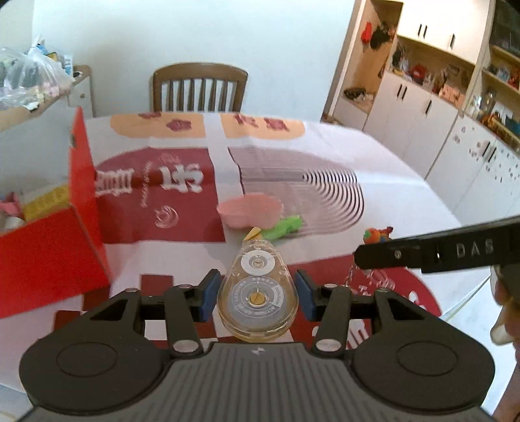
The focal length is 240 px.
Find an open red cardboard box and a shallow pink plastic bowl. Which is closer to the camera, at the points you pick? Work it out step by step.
Open red cardboard box: pixel (52, 247), depth ≈ 12.7 cm
Shallow pink plastic bowl: pixel (249, 211), depth ≈ 27.5 cm
Depths: 12.7 < 27.5
Answer: open red cardboard box
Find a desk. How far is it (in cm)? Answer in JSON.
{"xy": [383, 162], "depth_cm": 51.4}
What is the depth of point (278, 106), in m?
1.228
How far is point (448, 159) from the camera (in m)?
1.509
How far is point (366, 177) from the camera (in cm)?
43.1
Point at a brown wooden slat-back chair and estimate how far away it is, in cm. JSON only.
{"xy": [200, 71], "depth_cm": 94.3}
